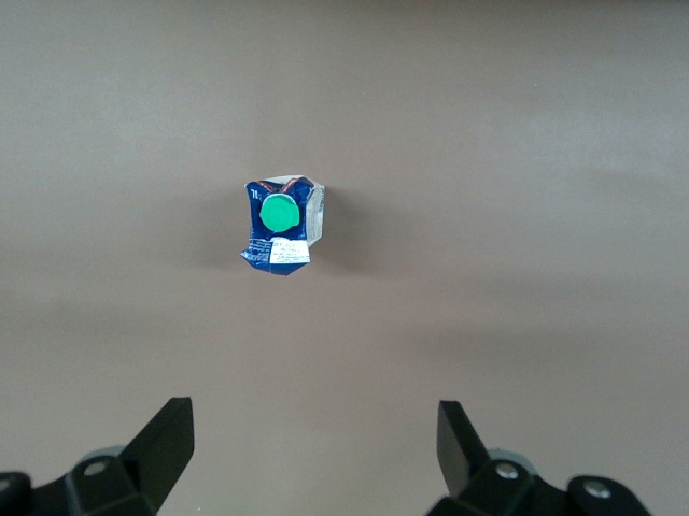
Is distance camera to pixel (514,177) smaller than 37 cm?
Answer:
Nope.
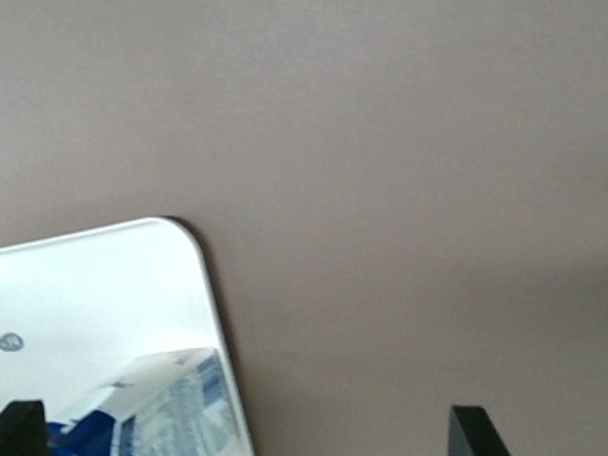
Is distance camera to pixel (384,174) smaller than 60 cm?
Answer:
Yep.
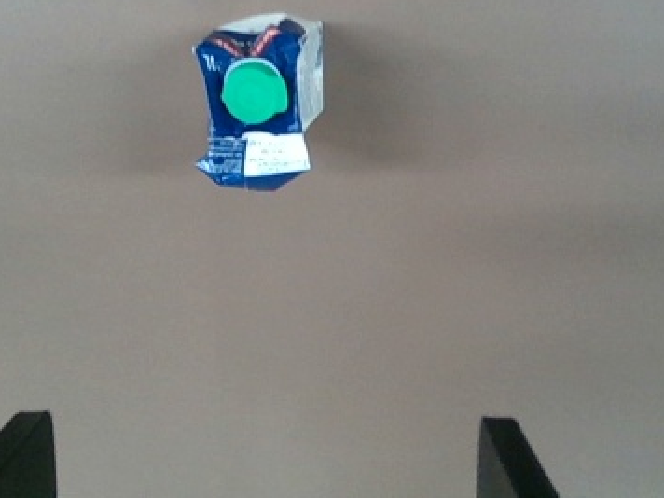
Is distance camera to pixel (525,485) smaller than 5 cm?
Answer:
Nope.
